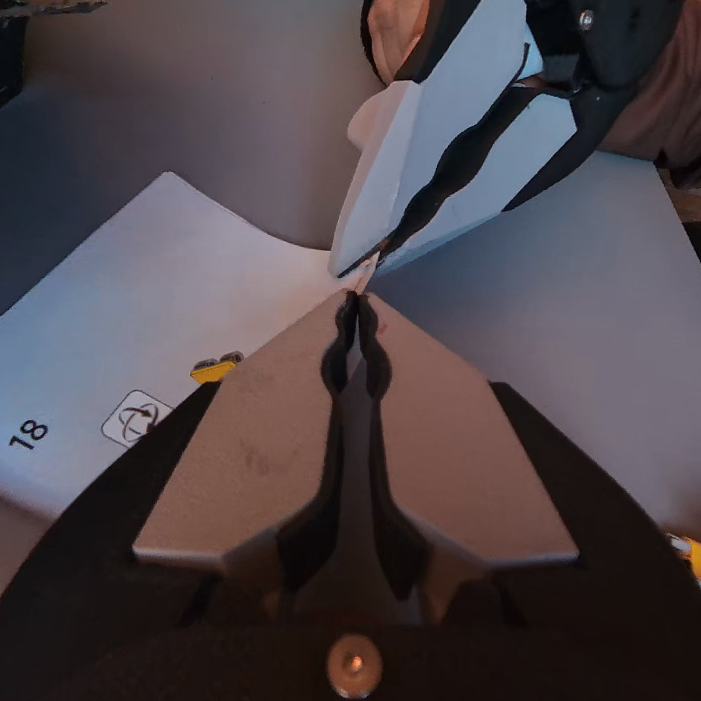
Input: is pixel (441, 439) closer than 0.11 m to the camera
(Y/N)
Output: Y.
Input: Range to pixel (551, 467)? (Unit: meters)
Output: 0.077 m.
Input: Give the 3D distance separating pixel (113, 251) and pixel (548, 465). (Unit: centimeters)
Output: 15.1 cm.
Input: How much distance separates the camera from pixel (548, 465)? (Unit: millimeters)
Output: 77 mm.
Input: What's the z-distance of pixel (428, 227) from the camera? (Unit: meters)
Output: 0.157 m.
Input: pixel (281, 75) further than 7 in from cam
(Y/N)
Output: Y.
